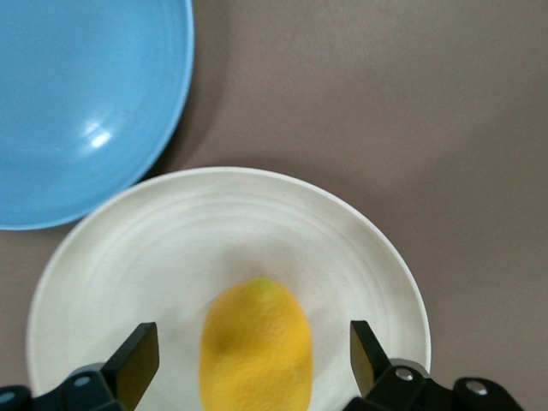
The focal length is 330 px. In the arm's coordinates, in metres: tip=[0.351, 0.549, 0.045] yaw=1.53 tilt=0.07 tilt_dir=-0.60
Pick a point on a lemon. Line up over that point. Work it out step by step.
Lemon: pixel (253, 357)
Going straight down, the gripper lands at: (254, 327)
Error right in the image ≈ 0.000 m
Error up in the image ≈ -0.008 m
Image right, in the arm's axes = (cos(yaw), sin(yaw)) = (cos(1.53), sin(1.53)) = (0.041, 0.999)
Image up, in the arm's axes = (-sin(yaw), cos(yaw)) = (-0.999, 0.041)
Move = error right · image right + error up · image up = 0.000 · (0.041, 0.999) + (-0.008) · (-0.999, 0.041) = (0.008, 0.000) m
New position = tip + move = (0.351, 0.549) + (0.008, 0.000) = (0.359, 0.549) m
Distance to move = √(0.008² + 0.000²) = 0.008 m
Lined up before the move (within 0.02 m)? 0.008 < 0.02, so yes
